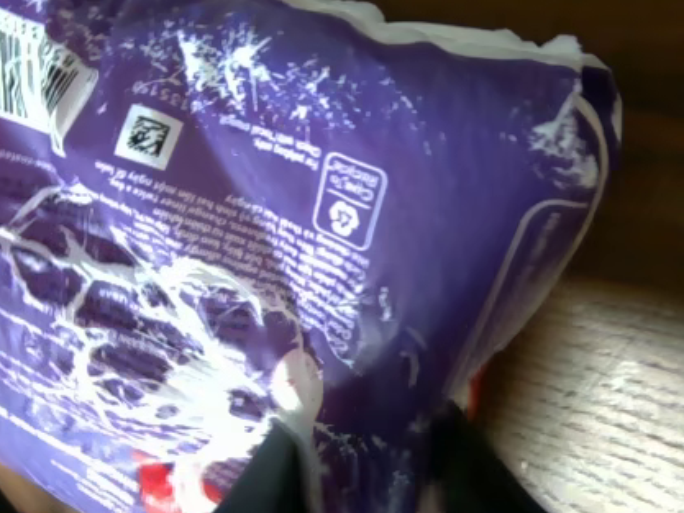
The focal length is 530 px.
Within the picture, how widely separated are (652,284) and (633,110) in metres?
0.032

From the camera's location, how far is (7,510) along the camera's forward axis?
0.533 meters

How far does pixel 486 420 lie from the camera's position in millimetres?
130

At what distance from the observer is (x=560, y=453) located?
118mm

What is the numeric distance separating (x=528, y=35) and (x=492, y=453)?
77 millimetres

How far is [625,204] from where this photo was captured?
0.316ft

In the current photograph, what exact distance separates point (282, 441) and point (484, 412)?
0.069 m

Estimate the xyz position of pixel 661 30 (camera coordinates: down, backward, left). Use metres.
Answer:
(-0.038, -0.086, -0.053)

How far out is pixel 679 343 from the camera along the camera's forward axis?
0.096 metres

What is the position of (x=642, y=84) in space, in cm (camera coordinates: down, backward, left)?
(-3.0, -9.0, -5.2)

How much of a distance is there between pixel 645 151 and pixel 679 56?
1.6 cm

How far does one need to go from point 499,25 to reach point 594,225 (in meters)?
0.044

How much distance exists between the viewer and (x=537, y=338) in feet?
0.378

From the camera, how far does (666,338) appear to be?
0.097 m

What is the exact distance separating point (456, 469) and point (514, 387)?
2.22 inches

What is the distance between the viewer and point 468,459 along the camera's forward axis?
0.071m

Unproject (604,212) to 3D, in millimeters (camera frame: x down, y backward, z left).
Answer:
(-8, -99, -50)

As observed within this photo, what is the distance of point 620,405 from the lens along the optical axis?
0.106 metres
